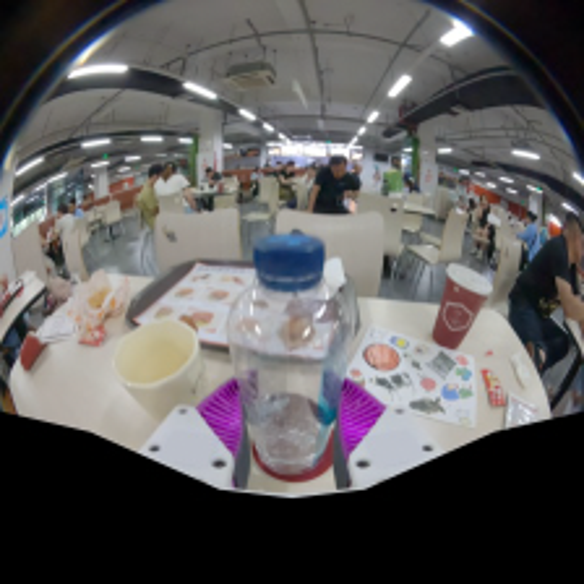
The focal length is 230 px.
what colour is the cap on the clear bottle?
the bottle's cap is blue.
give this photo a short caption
gripper at a busy food court table
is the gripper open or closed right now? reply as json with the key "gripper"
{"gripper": "open"}
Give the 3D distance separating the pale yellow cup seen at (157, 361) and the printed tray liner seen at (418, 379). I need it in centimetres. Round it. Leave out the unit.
33
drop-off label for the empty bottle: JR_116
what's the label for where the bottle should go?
JR_116
